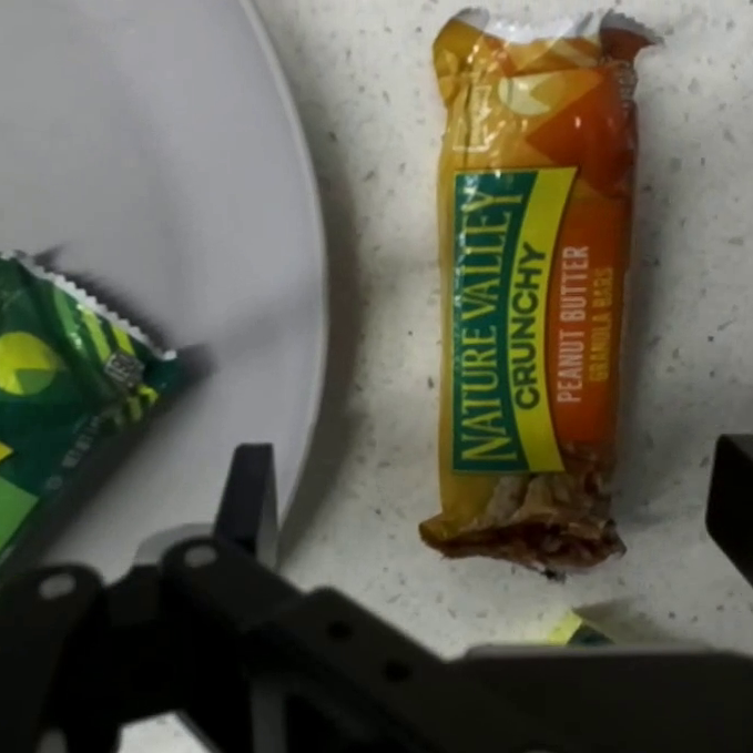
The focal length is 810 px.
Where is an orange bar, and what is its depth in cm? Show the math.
Location: (537, 302)
Edge pixels: (441, 285), (625, 298)
Apparent size = √((625 − 441)² + (298 − 285)²) = 184 px
Actual size ≈ 3.9 cm
Distance = focal length × actual size / apparent size = 810 × 3.9 / 184 = 17.2 cm
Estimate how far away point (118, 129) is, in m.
0.18
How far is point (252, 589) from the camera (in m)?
0.10
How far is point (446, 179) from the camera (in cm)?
17.4
